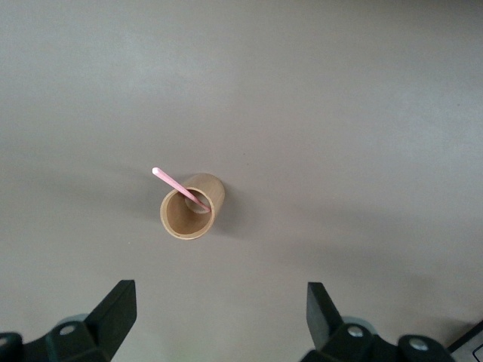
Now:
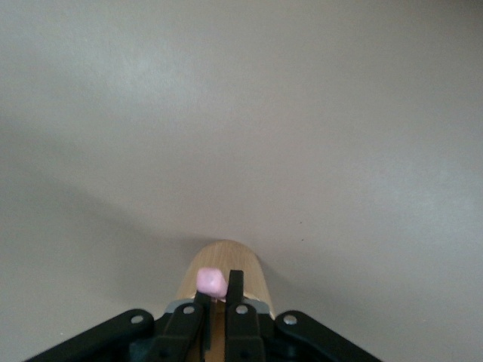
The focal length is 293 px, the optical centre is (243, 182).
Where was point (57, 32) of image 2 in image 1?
[81, 78]
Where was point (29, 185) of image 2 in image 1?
[90, 167]
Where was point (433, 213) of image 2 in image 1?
[323, 131]
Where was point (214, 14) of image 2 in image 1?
[162, 43]
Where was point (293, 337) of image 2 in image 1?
on the gripper
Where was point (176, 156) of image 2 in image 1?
[163, 132]
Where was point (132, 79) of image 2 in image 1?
[128, 94]
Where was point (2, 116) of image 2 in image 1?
[67, 133]
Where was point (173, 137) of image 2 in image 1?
[159, 122]
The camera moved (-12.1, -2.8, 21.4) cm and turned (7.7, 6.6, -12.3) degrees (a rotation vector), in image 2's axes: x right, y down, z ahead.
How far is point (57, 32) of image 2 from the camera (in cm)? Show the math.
Match in image 1: (81, 78)
Lens distortion: small
Corrected for the turn = (81, 78) rotated by (-7.7, -6.6, 12.3) degrees = (66, 79)
Shift in y = 79 - 32 = 47 px
Pixels from centre = 79 - 182 = -103 px
Depth = (focal length · move down - pixels from centre · move ahead) / shift = (293 · (-2.8) - (-103) · 21.4) / 47 = (-820.4 - (-2204.2)) / 47 = 1383.8 / 47 = 29.4 cm
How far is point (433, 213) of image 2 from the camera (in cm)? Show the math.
Match in image 1: (323, 131)
Lens distortion: small
Corrected for the turn = (323, 131) rotated by (-7.7, -6.6, 12.3) degrees = (292, 185)
Shift in x = 292 - 433 = -141 px
Pixels from centre = 292 - 243 = 49 px
Depth = (focal length · move right - pixels from centre · move ahead) / shift = (293 · (-12.1) - 49 · 21.4) / (-141) = (-3545.3 - 1048.6) / (-141) = -4593.9 / (-141) = 32.6 cm
